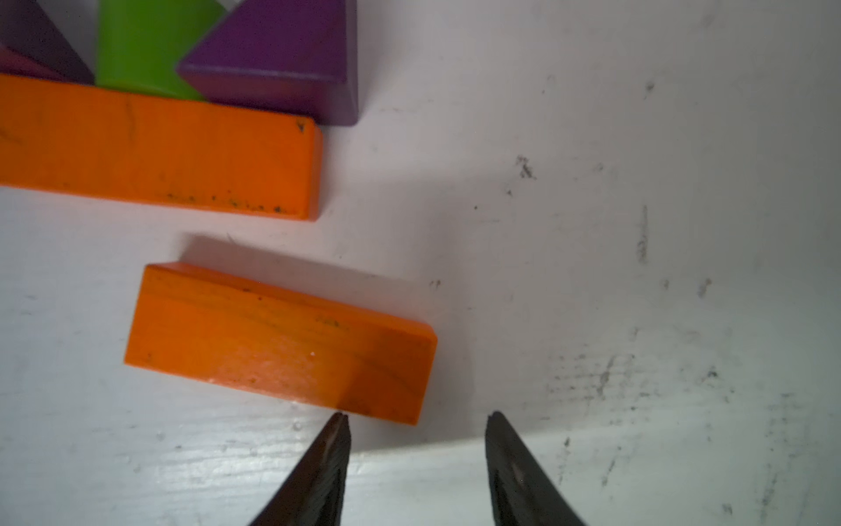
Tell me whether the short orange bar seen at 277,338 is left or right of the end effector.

Left.

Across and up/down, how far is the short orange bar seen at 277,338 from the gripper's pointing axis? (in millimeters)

43mm to the left, then 29mm up.

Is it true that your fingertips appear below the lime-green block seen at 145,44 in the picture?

Yep.

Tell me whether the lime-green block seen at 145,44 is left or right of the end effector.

Left.

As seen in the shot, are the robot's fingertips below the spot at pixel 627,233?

Yep.

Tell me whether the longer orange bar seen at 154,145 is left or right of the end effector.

Left.

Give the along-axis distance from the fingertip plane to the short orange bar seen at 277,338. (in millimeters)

6mm.

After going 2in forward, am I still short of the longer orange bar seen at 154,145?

Nope.

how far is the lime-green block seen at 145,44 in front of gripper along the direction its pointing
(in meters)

0.036m.

